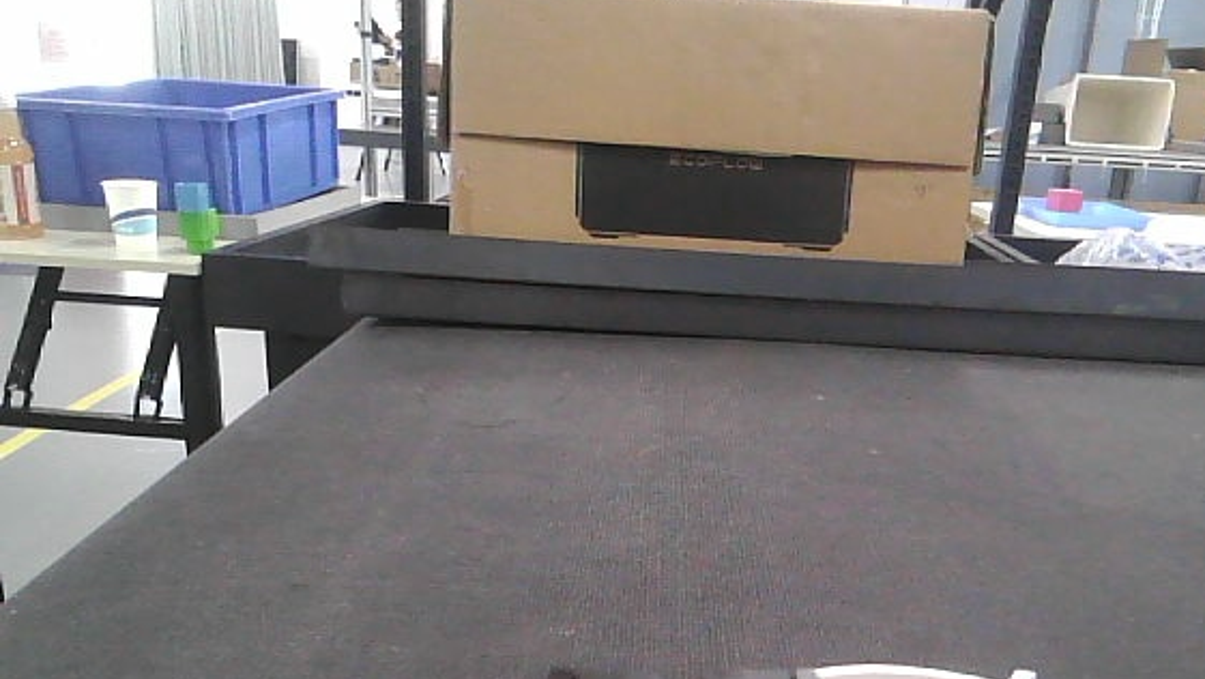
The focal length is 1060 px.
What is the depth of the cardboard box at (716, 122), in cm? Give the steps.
Actual span: about 44.3 cm
Edges: (451, 105), (976, 139)
Span in the image = sqrt((976 - 451)^2 + (139 - 105)^2) = 526 px
Depth = focal length * actual span / span in the image = 1060 * 44.3 / 526 = 89.3 cm
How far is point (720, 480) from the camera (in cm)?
62.4
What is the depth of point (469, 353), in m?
0.851
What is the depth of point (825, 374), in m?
0.845
